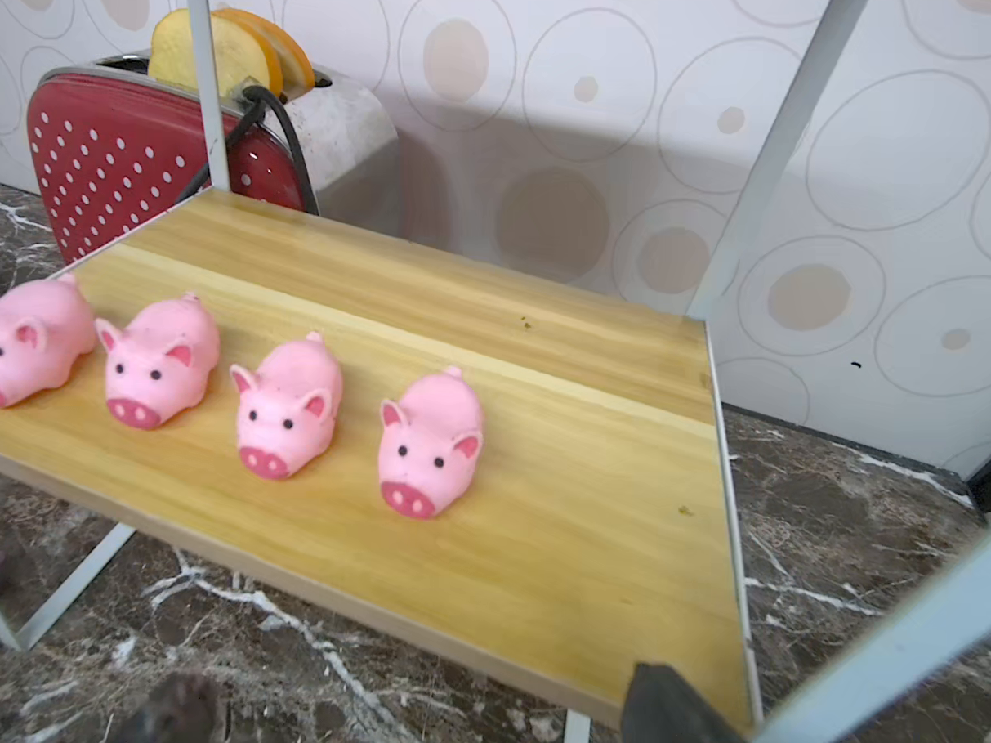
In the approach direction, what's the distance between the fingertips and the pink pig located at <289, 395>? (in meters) 0.087
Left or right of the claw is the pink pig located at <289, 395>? left
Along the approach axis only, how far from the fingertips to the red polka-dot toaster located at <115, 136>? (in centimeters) 32.8
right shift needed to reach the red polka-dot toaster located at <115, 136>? Nope.
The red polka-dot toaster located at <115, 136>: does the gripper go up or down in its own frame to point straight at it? up
